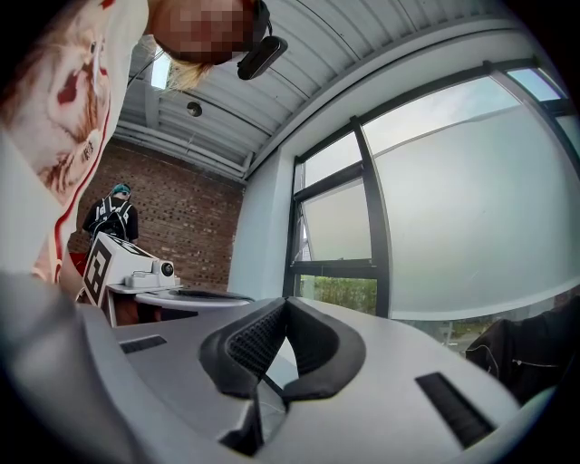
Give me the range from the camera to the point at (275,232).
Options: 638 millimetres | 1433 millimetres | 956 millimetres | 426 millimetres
1433 millimetres
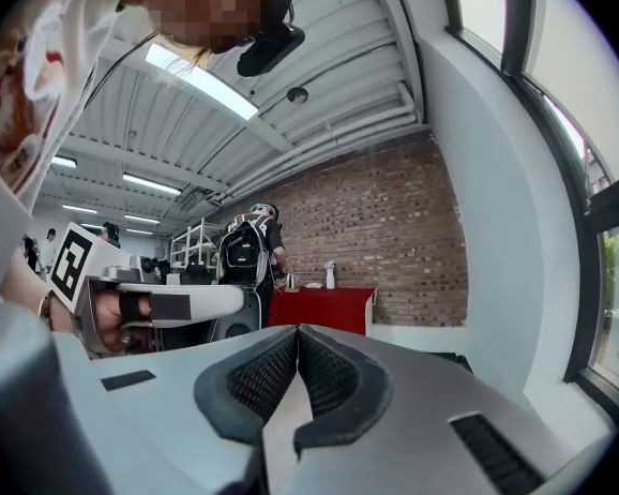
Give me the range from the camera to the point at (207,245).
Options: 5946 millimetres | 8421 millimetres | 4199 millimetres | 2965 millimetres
2965 millimetres
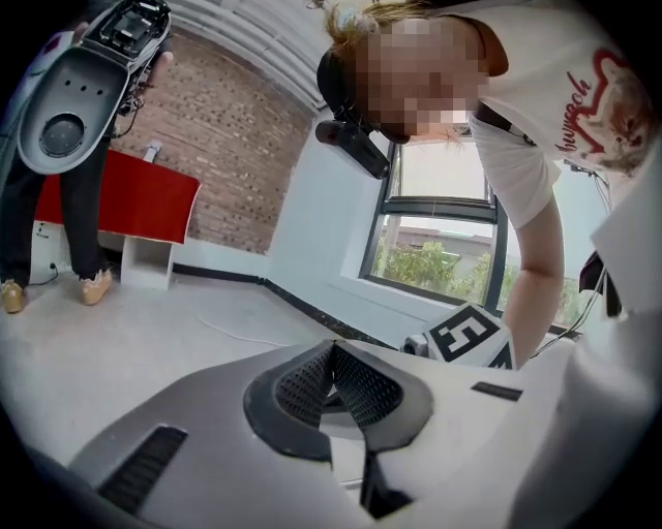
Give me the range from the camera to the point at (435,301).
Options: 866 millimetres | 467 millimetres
866 millimetres
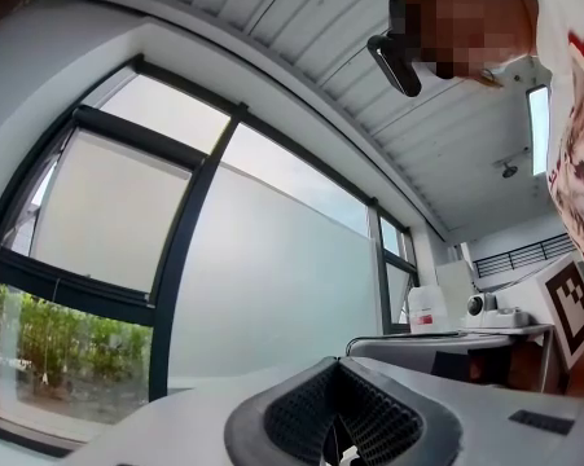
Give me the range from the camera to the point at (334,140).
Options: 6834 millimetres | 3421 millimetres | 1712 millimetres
1712 millimetres
